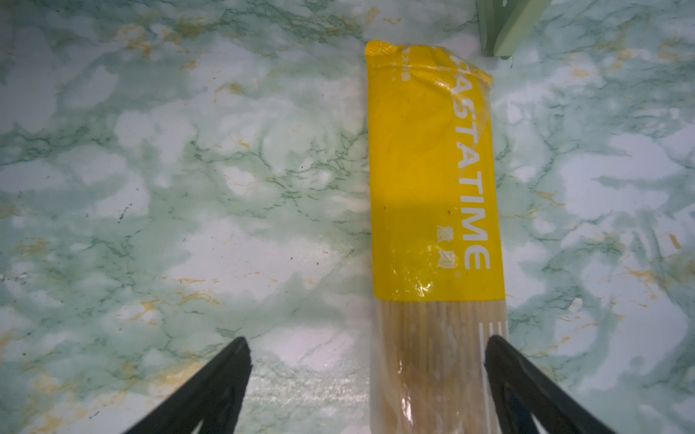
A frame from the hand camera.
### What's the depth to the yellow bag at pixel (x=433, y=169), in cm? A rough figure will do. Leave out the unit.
14

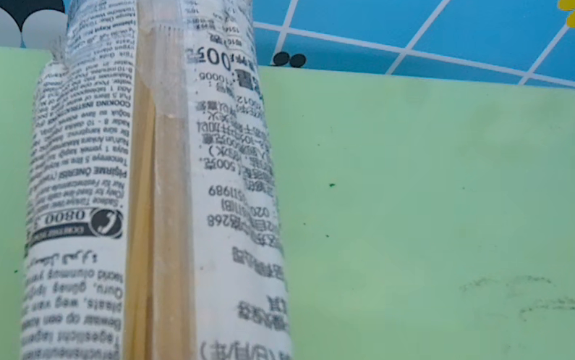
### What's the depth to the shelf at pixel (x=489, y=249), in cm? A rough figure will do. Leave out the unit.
19

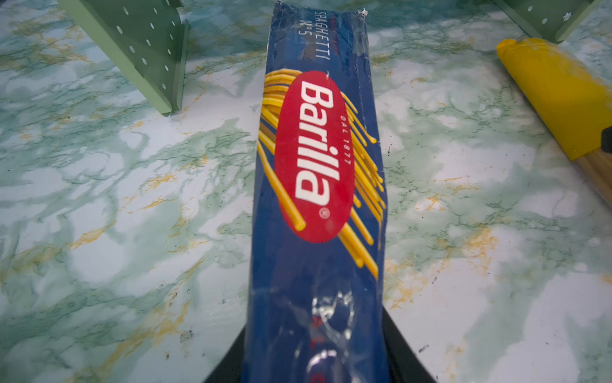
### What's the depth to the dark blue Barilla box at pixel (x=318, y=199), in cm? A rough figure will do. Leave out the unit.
7

